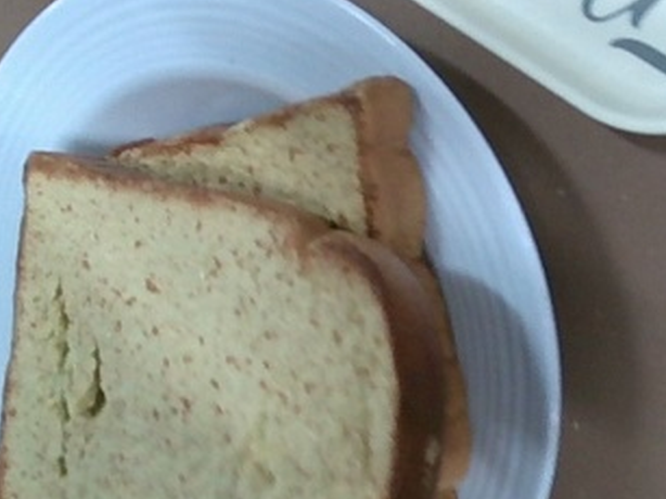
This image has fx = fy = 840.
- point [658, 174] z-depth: 20 centimeters
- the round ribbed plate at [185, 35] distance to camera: 24 centimeters
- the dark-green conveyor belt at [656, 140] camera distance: dark-green conveyor belt not found
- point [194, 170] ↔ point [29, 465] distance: 9 centimeters
